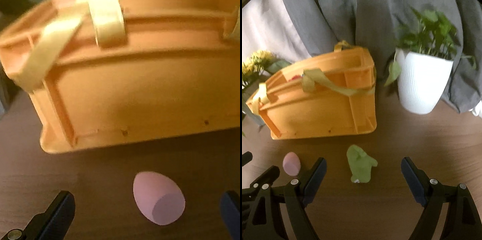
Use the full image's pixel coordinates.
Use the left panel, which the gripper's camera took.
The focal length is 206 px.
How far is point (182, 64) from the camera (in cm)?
16.8
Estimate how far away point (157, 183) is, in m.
0.16
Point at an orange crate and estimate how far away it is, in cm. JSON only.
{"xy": [150, 84], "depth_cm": 18.1}
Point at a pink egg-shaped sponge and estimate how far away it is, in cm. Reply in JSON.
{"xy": [159, 202], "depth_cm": 14.9}
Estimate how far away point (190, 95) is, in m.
0.20
